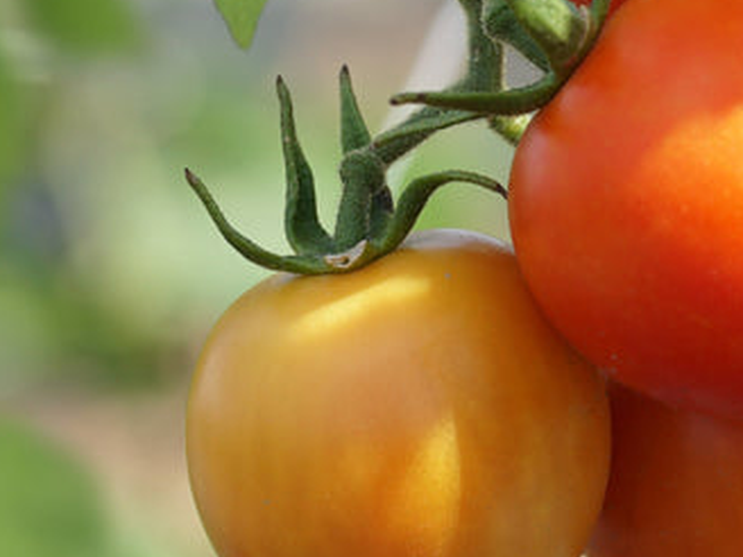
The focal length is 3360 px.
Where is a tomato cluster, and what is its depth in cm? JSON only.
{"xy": [651, 254], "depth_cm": 44.8}
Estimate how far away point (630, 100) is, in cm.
45.4
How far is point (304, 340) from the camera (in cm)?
46.4
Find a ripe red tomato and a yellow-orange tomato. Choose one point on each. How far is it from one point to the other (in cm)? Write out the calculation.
Ripe red tomato: at (737, 195), depth ≈ 45.1 cm
Yellow-orange tomato: at (395, 449), depth ≈ 46.1 cm
Gap across the image ≈ 5.8 cm
Depth gap = 46.1 - 45.1 = 1.0 cm
Total distance = √(gap across the image² + depth gap²) = √(5.8² + 1.0²) = 5.9 cm
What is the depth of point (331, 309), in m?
0.466
